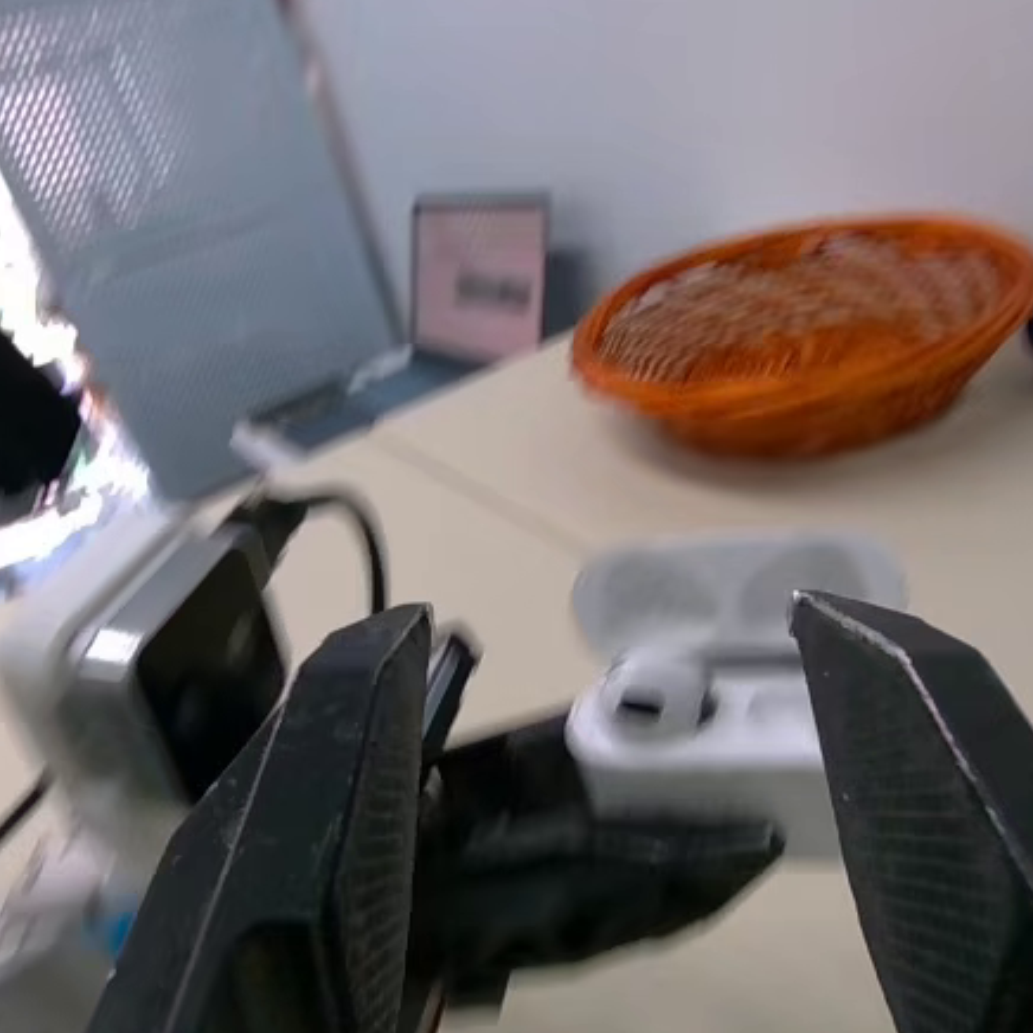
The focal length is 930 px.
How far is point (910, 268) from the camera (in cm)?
60.4
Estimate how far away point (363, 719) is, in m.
0.07
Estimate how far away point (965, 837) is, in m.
0.07
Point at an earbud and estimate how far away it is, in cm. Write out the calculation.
Pixel: (659, 693)
Edge pixels: (602, 694), (711, 694)
Size in the image = 711 - 602 = 109 px
Actual size: about 1.8 cm
Distance from the camera = focal length * actual size / size in the image = 930 * 1.8 / 109 = 15.4 cm
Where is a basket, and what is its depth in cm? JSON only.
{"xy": [828, 337], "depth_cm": 62.7}
